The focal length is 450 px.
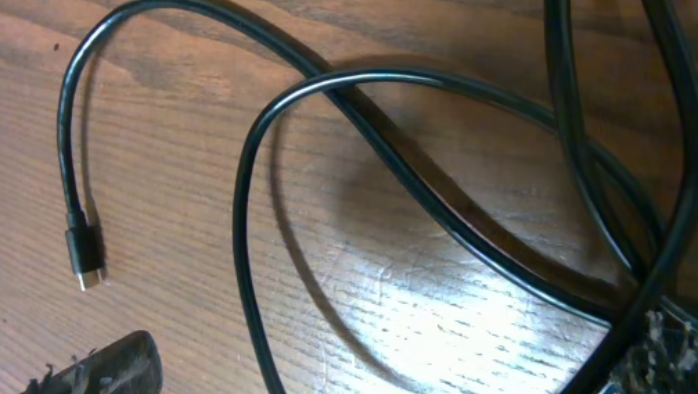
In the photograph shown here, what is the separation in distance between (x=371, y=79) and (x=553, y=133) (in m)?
0.049

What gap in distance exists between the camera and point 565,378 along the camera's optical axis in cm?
10.9

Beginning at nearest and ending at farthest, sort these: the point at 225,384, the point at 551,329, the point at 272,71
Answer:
the point at 551,329 → the point at 272,71 → the point at 225,384

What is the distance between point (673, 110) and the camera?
93 mm

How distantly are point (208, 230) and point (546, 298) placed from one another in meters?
0.112

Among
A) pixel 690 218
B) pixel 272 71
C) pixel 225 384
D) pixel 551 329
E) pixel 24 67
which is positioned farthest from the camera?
pixel 24 67

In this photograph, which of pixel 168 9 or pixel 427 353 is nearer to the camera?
pixel 427 353

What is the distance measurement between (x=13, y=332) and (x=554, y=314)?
0.841 ft

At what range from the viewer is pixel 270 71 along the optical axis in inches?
5.51

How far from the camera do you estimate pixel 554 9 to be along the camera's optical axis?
0.095 metres

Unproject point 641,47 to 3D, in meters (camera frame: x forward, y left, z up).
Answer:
(0.094, -0.063, 0.032)

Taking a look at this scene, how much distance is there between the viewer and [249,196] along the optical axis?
15.0 centimetres

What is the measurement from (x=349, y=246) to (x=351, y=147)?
29 millimetres

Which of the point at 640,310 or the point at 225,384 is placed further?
the point at 225,384

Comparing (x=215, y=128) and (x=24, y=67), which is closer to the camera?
(x=215, y=128)

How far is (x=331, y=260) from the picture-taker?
0.138m

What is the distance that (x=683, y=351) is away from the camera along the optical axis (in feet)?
0.301

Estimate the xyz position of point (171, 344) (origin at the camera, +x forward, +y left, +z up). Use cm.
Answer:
(17.8, 6.9, -5.8)

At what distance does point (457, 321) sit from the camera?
12.1cm

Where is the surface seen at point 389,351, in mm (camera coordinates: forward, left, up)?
(132, -12, -46)

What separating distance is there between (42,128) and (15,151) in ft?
0.080

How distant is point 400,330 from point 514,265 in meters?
0.040

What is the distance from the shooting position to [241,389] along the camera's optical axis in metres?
0.163
